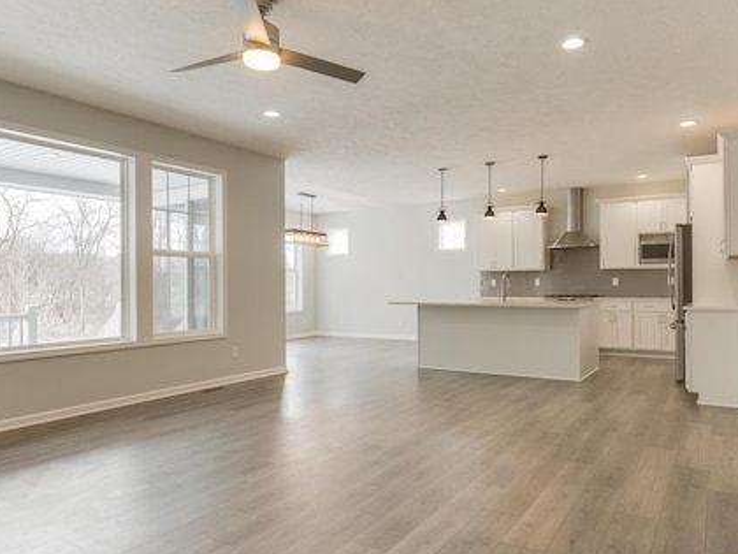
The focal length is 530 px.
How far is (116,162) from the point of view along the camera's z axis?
5251mm

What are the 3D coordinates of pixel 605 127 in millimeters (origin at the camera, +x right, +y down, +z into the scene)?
(2444, -1544, 5369)

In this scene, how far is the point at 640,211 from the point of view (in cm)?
802

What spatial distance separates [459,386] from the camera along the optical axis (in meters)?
5.82

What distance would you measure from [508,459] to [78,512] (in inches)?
95.8

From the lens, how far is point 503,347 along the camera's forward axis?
6.47 meters

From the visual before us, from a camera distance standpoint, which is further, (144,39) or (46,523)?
(144,39)

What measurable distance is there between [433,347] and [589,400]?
233cm

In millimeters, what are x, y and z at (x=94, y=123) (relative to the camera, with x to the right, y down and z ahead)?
(-2485, -1392, 4868)

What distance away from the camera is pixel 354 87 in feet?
14.1

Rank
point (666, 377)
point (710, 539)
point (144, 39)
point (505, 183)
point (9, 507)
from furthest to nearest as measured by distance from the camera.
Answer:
point (505, 183) > point (666, 377) > point (144, 39) > point (9, 507) > point (710, 539)

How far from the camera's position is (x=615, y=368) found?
271 inches

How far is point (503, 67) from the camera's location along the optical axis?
12.8 ft

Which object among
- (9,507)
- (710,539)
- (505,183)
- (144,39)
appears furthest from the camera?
(505,183)

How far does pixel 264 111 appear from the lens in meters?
4.96

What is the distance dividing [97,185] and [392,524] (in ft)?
14.3

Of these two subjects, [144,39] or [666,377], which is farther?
[666,377]

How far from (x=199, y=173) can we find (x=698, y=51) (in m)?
4.79

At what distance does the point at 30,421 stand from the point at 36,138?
7.67 feet

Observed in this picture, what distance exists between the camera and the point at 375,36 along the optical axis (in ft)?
11.2

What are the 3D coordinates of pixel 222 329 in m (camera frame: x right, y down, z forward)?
(-1.65, 0.59, 6.10)

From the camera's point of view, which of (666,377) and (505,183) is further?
(505,183)

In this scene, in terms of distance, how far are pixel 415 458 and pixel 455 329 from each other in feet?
11.5
